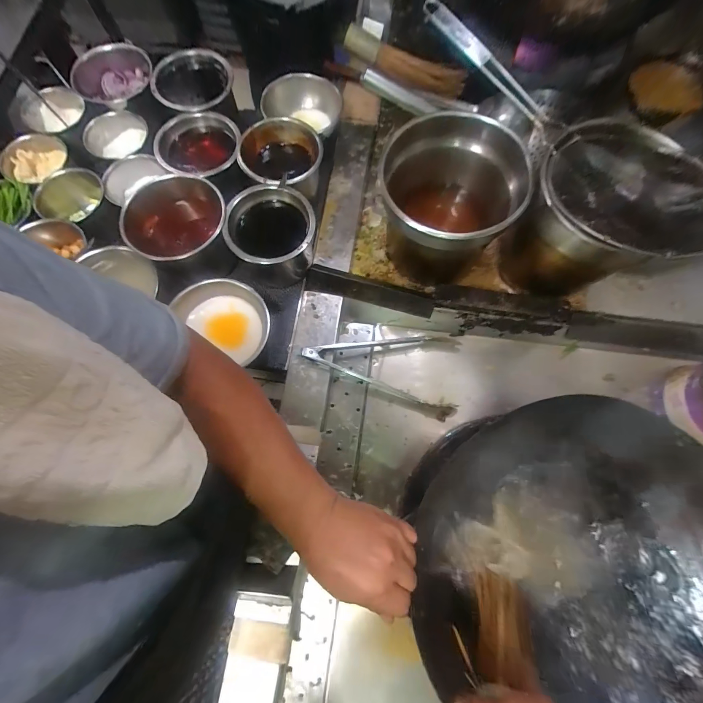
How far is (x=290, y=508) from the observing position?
32.0 centimetres

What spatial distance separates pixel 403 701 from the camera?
49.5 cm

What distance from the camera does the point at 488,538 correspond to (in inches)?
18.51

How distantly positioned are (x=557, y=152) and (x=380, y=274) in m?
0.345

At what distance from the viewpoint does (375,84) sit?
695mm

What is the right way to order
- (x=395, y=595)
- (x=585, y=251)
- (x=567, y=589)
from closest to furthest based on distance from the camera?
(x=395, y=595) < (x=567, y=589) < (x=585, y=251)

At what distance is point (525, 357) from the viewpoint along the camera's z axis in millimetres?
644

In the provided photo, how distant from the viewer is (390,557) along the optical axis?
31.3 cm

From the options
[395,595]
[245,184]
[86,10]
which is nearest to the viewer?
[395,595]

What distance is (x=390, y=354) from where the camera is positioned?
25.73 inches

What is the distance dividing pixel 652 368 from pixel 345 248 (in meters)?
0.637

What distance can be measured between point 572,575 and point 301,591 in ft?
1.343

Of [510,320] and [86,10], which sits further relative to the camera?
[86,10]

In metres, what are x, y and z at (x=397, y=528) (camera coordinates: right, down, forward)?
(0.047, 0.181, 0.341)

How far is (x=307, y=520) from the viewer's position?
0.321 metres

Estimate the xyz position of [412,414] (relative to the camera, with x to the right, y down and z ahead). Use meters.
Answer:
(0.112, 0.116, 0.615)

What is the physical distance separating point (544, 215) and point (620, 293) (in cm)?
33.0

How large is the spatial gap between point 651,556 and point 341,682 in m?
0.487

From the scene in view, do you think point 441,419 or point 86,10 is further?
point 86,10

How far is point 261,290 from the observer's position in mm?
649

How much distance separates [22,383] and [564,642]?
65.6 centimetres

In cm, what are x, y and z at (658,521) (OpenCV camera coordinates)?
(42.8, 23.8, 46.5)

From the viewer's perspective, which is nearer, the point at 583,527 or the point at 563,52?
the point at 583,527
